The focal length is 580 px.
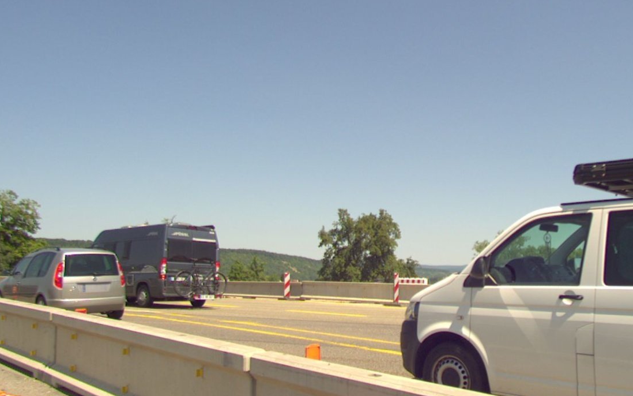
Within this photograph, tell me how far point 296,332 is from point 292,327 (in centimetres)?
76

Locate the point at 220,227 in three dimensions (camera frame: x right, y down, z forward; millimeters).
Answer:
(-2934, 915, 18160)

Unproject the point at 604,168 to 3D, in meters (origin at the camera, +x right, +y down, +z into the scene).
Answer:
(2.26, -0.23, 4.33)

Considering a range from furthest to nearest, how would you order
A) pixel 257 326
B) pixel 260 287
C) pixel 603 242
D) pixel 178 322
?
pixel 260 287 → pixel 178 322 → pixel 257 326 → pixel 603 242

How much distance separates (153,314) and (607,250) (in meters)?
13.4

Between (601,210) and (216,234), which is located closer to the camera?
(601,210)

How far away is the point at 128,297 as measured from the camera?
42.4 feet

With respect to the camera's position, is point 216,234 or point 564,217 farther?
point 216,234

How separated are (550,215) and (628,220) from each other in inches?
27.6

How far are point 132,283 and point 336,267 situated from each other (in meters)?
57.4

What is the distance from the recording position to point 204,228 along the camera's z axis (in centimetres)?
1770

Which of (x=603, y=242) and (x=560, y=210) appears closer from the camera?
(x=603, y=242)

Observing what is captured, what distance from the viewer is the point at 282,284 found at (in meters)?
24.7

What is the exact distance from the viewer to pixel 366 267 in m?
77.6

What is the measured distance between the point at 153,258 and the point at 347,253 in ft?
176

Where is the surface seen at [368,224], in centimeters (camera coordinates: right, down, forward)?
(644, 325, 7025)

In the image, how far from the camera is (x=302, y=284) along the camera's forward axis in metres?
25.1

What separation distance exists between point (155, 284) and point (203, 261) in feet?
4.79

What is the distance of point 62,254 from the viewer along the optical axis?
1254 centimetres

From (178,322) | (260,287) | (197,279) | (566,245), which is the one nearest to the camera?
(566,245)

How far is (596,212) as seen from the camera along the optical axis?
4.36 m

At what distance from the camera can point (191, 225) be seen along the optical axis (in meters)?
18.0

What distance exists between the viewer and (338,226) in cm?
7279
